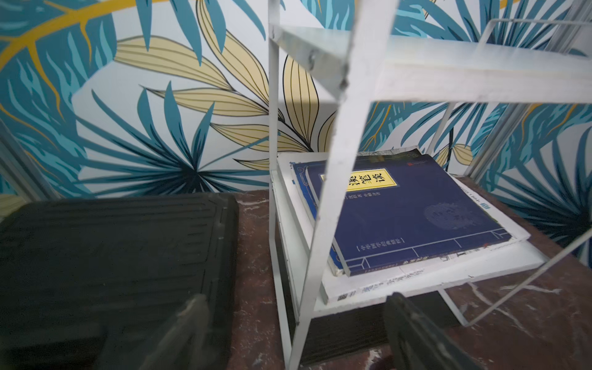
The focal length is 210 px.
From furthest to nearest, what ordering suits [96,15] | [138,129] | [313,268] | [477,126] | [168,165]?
[477,126] > [168,165] > [138,129] > [96,15] > [313,268]

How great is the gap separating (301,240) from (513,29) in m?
0.694

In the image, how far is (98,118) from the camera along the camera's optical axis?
0.403m

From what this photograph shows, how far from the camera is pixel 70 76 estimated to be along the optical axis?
1.176 ft

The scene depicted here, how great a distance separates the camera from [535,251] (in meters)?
0.241

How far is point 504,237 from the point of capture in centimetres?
21.0

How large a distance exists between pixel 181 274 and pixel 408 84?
0.327 meters

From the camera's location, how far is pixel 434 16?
1.429 ft

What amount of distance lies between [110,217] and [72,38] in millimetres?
277

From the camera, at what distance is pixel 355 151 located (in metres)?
0.083

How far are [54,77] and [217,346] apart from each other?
19.17 inches

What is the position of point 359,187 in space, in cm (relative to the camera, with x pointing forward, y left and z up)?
(24.8, -7.7, -0.4)

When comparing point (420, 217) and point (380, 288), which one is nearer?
point (380, 288)

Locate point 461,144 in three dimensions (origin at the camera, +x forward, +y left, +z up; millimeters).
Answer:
(658, -526, 119)

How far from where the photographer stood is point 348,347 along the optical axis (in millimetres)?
302

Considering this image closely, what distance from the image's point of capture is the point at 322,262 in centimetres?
12.4

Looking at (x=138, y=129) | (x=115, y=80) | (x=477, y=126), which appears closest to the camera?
(x=115, y=80)

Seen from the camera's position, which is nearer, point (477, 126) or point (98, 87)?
point (98, 87)

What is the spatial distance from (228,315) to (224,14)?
44.5cm

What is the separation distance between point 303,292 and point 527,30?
2.526ft

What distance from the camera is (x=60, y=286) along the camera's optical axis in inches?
10.27

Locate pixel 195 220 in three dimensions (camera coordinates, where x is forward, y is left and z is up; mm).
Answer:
(360, 173, -59)

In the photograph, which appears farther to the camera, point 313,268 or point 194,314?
point 313,268
